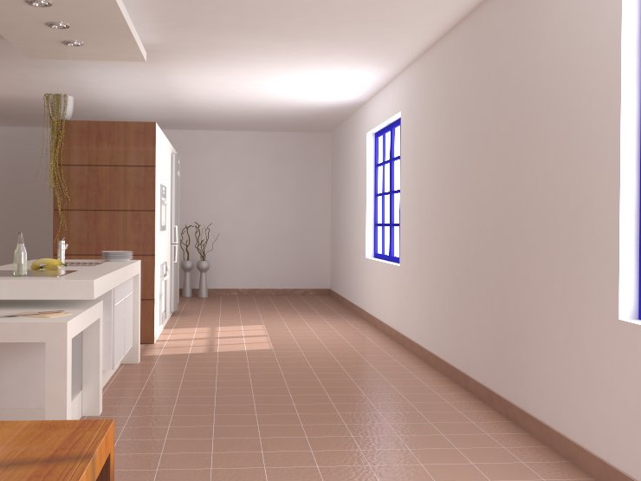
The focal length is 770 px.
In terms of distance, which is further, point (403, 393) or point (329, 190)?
point (329, 190)

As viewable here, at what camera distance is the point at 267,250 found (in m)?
11.7

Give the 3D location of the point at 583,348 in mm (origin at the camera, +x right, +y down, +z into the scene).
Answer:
(1184, 488, 3518)

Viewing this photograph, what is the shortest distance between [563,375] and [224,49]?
3.81 metres

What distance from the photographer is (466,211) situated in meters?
5.20

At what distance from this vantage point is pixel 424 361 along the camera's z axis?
618cm

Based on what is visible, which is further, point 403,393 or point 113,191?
point 113,191

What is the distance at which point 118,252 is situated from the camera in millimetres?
5715

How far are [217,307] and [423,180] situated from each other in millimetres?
4453

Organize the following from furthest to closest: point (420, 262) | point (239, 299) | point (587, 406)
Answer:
point (239, 299), point (420, 262), point (587, 406)

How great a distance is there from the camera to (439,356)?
5829 millimetres

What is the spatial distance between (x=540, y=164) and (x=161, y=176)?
4.44 metres

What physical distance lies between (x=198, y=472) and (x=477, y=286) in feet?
7.67

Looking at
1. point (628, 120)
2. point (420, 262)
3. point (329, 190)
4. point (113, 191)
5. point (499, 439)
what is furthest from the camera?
point (329, 190)

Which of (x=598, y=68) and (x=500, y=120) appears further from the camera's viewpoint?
(x=500, y=120)

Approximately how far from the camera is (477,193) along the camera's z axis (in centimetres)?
497

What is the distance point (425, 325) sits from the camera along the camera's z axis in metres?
6.23

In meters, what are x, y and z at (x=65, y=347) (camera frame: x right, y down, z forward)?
(-1.14, 0.48, 3.40)

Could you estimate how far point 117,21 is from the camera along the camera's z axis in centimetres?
477

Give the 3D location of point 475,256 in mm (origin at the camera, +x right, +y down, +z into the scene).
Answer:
(1002, 106, 5002)

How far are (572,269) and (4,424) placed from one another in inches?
114

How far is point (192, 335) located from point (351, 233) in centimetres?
314

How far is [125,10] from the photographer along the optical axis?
4704 millimetres
